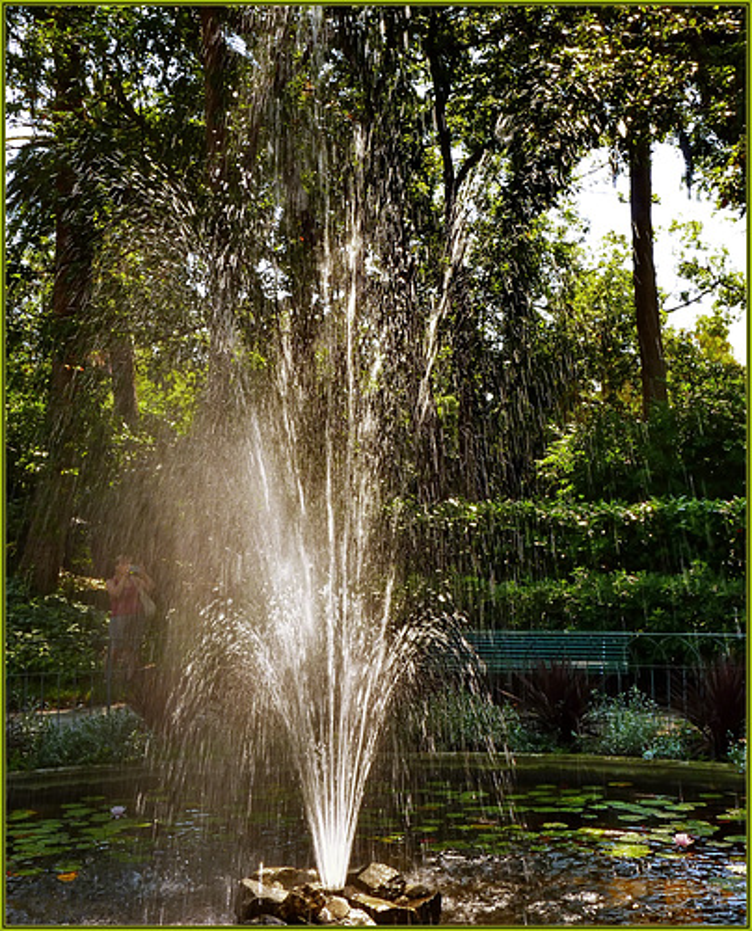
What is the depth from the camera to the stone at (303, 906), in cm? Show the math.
Opposite edges: (280, 904), (326, 904)
Actual size across the view ~ 20.4 cm
Apparent size = 326 - 280 = 46 px
Focal length ~ 1000 px
Depth = focal length * actual size / apparent size = 1000 * 20.4 / 46 = 443.5 cm
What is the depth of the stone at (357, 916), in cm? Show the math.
Opposite edges: (338, 921), (375, 921)
Actual size across the view ~ 16.3 cm
Apparent size = 375 - 338 = 37 px
Depth = focal length * actual size / apparent size = 1000 * 16.3 / 37 = 440.5 cm
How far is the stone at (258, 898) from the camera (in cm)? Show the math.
Opposite edges: (237, 896), (286, 896)
Actual size across the view ~ 22.4 cm
Apparent size = 286 - 237 = 49 px
Depth = focal length * actual size / apparent size = 1000 * 22.4 / 49 = 457.1 cm
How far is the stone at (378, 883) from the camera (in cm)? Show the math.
Opposite edges: (350, 874), (402, 894)
Actual size across the view ~ 26.6 cm
Apparent size = sqrt((402 - 350)**2 + (894 - 874)**2) = 56 px
Depth = focal length * actual size / apparent size = 1000 * 26.6 / 56 = 475.0 cm
